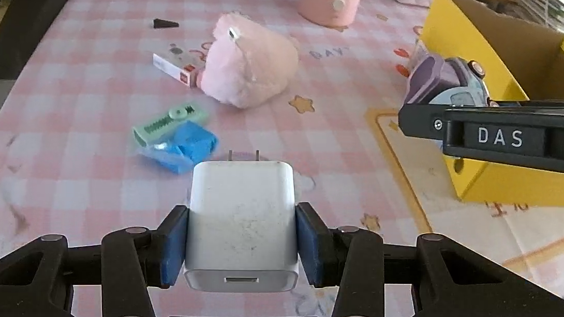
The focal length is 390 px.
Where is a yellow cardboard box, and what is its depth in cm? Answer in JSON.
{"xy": [527, 60], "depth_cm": 43.0}
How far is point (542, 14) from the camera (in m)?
0.602
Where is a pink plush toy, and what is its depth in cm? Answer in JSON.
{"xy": [250, 62], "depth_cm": 31.9}
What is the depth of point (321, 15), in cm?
51.6
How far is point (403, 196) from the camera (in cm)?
30.9
